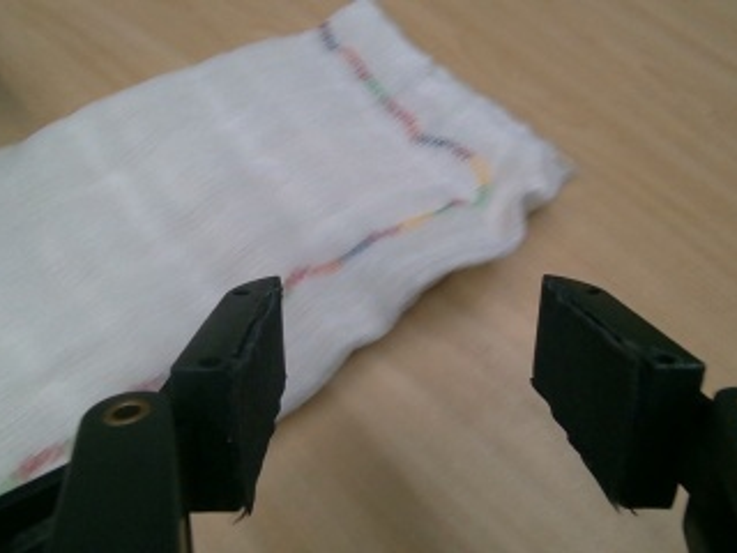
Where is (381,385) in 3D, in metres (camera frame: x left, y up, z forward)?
(-0.004, -0.034, 0.158)

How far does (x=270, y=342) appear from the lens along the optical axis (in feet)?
0.287

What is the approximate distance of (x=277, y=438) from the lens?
148 mm

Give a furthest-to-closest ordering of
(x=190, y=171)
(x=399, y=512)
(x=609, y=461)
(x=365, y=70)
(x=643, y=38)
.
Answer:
(x=643, y=38) → (x=365, y=70) → (x=190, y=171) → (x=399, y=512) → (x=609, y=461)

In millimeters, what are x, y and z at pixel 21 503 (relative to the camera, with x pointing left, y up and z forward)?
(44, -29, 63)

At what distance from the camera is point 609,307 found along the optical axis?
0.085 m

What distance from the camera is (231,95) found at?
0.689 feet

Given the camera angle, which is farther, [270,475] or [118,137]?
[118,137]

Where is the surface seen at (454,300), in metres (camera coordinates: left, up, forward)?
(-0.030, -0.008, 0.175)

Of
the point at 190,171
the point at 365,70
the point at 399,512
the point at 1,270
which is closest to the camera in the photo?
the point at 399,512

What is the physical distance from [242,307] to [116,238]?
109 mm

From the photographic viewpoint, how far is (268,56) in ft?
0.730

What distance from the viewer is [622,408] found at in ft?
0.240

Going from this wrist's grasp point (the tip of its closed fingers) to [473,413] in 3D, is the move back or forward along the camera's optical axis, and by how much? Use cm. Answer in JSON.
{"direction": "forward", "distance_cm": 4.4}

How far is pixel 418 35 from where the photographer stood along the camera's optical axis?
241 mm

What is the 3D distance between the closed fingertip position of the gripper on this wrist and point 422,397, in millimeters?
56

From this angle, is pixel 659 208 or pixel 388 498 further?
pixel 659 208

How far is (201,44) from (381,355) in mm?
164

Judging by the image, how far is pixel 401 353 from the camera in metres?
0.164

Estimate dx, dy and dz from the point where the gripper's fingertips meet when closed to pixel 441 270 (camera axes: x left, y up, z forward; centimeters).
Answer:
(-1.7, 0.8, 6.3)

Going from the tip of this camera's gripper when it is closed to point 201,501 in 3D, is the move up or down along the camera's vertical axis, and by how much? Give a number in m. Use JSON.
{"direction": "down", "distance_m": 0.026}

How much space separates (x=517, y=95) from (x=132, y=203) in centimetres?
17.0

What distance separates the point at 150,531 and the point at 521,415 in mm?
131

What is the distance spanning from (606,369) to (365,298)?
102 mm

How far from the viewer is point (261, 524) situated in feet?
0.449

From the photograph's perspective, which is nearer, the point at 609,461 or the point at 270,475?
the point at 609,461

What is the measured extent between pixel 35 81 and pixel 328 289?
15.3cm
